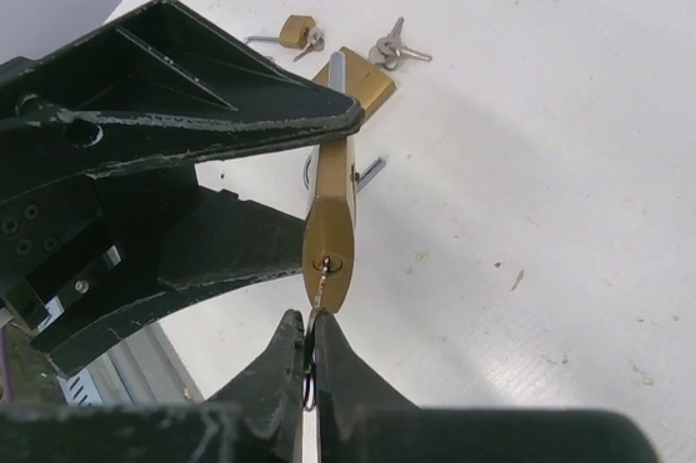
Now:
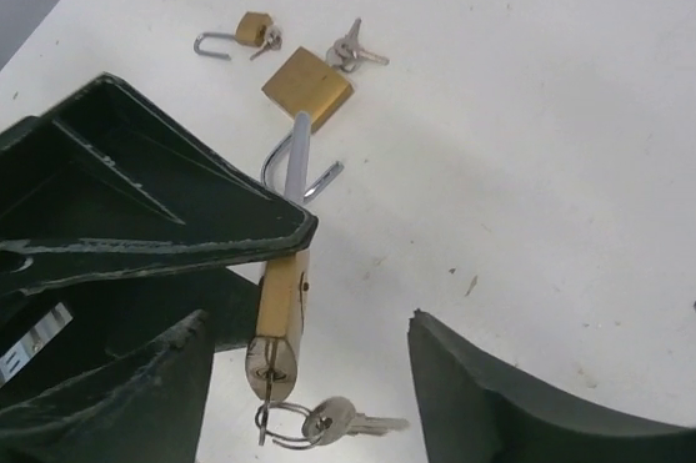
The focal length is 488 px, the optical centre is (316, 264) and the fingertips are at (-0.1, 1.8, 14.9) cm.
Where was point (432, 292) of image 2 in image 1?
[477, 286]
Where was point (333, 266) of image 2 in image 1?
[375, 259]
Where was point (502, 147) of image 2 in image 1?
[550, 139]
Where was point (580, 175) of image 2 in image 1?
[633, 165]
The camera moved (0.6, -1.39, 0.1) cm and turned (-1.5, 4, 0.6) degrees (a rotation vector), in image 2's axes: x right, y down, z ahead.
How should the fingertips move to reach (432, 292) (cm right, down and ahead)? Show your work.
Same point in image 1: (477, 286)
Lens distortion: small
Corrected for the turn = (477, 286) rotated by (1.5, -4, -0.6) degrees = (440, 271)
Disparity in y = 271 - 292 = -21 px
Pixels from centre = 271 - 264 = 7 px
Depth = (focal length * move down - pixels from centre * move ahead) / disparity = (488 * (-1.39) - 7 * 0.1) / (-21) = (-678.32 - 0.7) / (-21) = -679.02 / (-21) = 32.3 cm
Right of the camera = (x - centre x) * depth / focal length = (432 - 316) * 32.3 / 488 = 7.7 cm
Down from the camera = (y - centre y) * depth / focal length = (292 - 264) * 32.3 / 488 = 1.9 cm
Offset = (right, down, depth) - fingertips = (7.7, 1.9, 32.3) - (-0.1, 1.8, 14.9) = (7.8, 0.1, 17.4) cm
Would closing now pinch that exact spot? no
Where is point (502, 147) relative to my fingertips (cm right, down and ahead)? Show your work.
Same point in image 1: (550, 139)
Lens distortion: small
Corrected for the turn = (550, 139) rotated by (1.5, -4, -0.6) degrees = (510, 127)
Disparity in y = 127 - 147 = -20 px
Pixels from centre = 127 - 264 = -137 px
Depth = (focal length * move down - pixels from centre * move ahead) / disparity = (488 * (-1.39) - (-137) * 0.1) / (-20) = (-678.32 - (-13.7)) / (-20) = -664.62 / (-20) = 33.2 cm
Right of the camera: about 12.8 cm
Down from the camera: about -8.0 cm
Offset = (right, down, depth) - fingertips = (12.8, -8.0, 33.2) - (-0.1, 1.8, 14.9) = (12.9, -9.8, 18.3) cm
Would closing now pinch that exact spot? no
